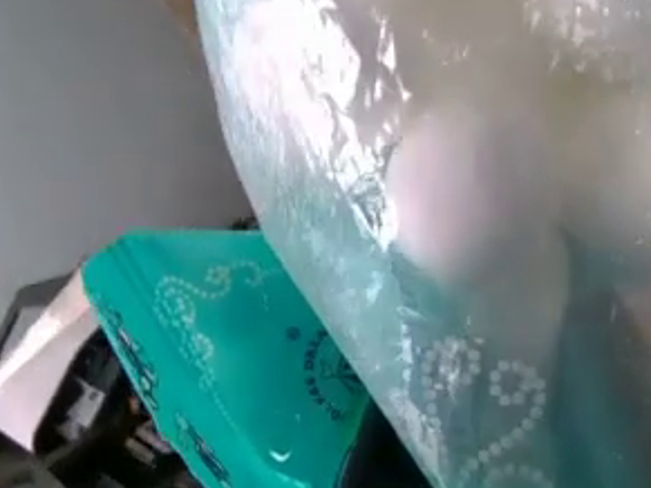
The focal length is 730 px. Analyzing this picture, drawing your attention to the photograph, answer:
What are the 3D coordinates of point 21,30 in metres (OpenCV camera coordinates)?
(-0.473, -0.335, 1.271)

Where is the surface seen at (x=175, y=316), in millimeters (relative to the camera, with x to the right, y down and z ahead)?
(-19, 10, 99)

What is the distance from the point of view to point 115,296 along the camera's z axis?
4.07 inches

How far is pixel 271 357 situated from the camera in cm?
10.0

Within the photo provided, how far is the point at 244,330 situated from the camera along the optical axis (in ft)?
0.328

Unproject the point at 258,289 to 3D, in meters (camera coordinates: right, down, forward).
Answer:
(-0.009, 0.006, 0.102)

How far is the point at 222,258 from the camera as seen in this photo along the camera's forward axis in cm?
10.3

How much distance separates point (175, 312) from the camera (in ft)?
0.326

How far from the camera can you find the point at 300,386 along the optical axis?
0.326ft

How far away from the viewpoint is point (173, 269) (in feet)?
0.331

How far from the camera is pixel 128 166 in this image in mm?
1237

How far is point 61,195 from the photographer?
4.180 feet
